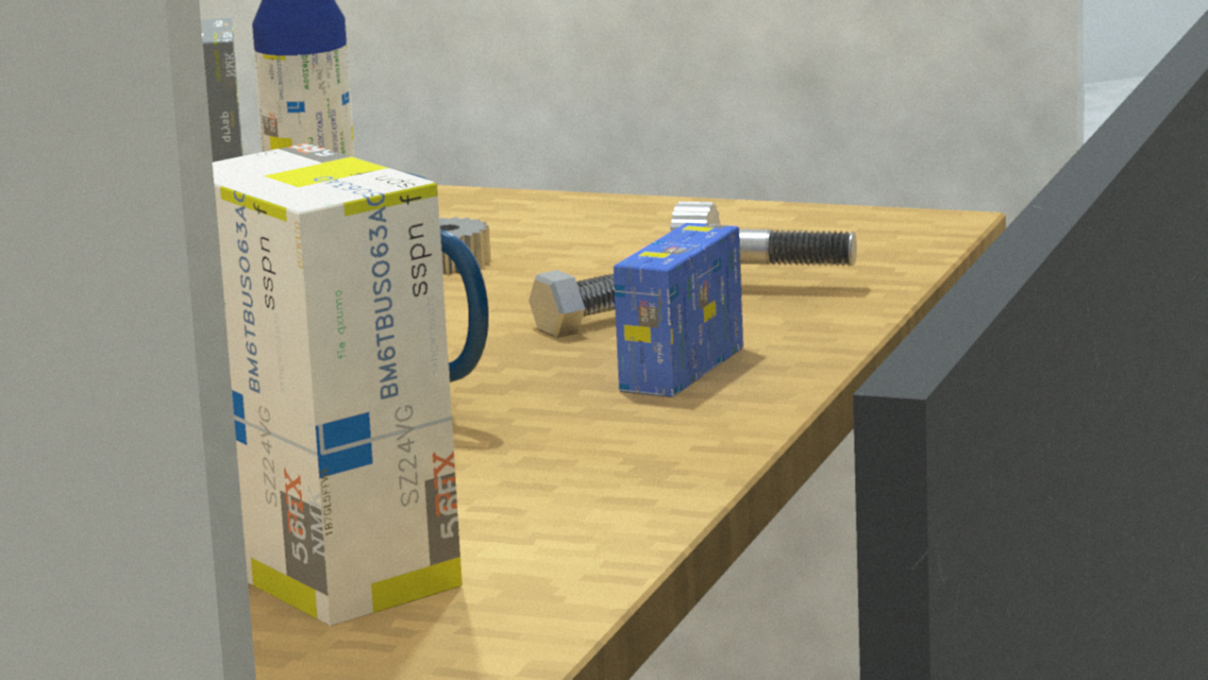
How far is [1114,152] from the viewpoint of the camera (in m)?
1.099

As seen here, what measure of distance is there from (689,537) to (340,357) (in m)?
0.195

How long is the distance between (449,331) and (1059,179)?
695mm

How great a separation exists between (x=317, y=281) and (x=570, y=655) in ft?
0.590

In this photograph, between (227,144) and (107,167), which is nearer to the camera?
(107,167)

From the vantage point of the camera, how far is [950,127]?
2.053m

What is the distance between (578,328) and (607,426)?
15.5 cm

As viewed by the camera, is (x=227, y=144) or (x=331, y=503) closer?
(x=331, y=503)

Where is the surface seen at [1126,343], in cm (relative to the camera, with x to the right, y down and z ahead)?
(17.9, 0.1, 110.3)

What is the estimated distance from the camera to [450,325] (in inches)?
68.09

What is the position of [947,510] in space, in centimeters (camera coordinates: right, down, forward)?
(9.4, 4.7, 88.1)

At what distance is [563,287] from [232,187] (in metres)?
0.399

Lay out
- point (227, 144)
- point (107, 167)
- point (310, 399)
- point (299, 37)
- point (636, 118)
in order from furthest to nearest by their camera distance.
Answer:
1. point (636, 118)
2. point (299, 37)
3. point (227, 144)
4. point (310, 399)
5. point (107, 167)

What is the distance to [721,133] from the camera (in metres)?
2.110

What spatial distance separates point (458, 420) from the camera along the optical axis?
5.160ft

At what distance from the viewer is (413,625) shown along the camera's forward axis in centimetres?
131.9

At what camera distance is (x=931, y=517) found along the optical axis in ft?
2.838

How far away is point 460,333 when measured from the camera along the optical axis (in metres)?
1.714

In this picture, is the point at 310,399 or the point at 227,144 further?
the point at 227,144

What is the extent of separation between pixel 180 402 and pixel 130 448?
0.93 inches

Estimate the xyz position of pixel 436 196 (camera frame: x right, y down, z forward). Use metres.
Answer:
(-0.068, -0.058, 1.308)

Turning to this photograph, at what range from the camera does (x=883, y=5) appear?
204.5cm

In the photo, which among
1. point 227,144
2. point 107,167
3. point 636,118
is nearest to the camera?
point 107,167
